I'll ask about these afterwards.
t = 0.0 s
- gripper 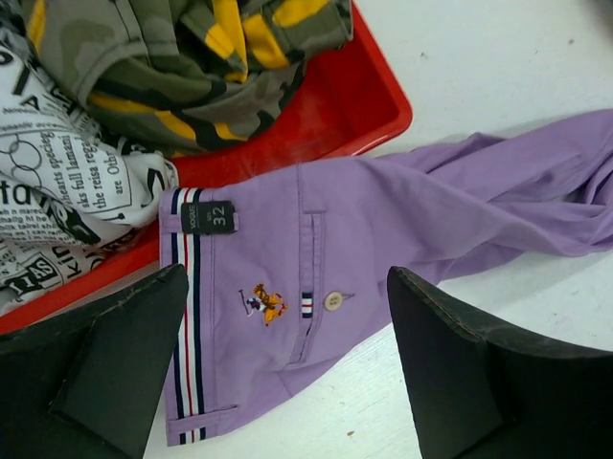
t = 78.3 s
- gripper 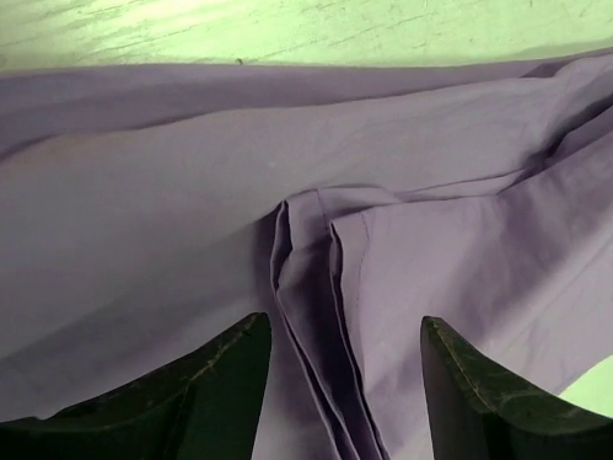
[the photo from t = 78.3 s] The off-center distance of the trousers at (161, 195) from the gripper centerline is 51 mm to the left.
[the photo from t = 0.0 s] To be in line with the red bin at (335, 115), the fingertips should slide 41 mm to the right.
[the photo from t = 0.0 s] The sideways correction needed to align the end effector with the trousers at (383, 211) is 67 mm to the right.
